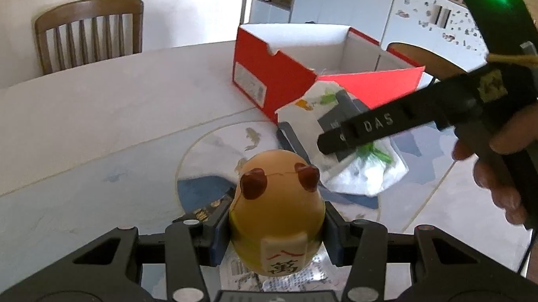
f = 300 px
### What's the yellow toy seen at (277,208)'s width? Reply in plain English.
The real width of the yellow toy seen at (277,208) is roughly 3.7 cm.

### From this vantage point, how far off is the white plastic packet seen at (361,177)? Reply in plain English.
Measured from the camera, the white plastic packet seen at (361,177) is 22.6 cm away.

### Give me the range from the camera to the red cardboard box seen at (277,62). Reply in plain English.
The red cardboard box seen at (277,62) is at a depth of 40.0 cm.

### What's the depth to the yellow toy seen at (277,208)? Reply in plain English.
Relative to the camera, the yellow toy seen at (277,208) sits at a depth of 10.7 cm.

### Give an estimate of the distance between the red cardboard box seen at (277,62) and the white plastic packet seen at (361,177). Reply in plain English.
The 3D distance between the red cardboard box seen at (277,62) and the white plastic packet seen at (361,177) comes to 23.0 cm.

